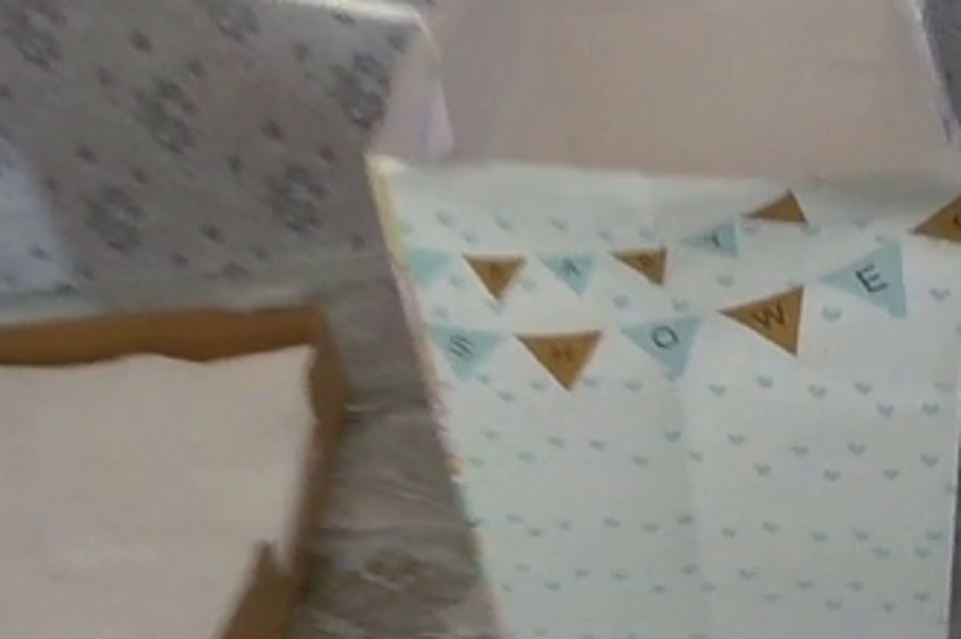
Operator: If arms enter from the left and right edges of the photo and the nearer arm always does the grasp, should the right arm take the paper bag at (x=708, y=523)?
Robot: Yes.
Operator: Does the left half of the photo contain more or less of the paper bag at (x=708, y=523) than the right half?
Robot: Less.
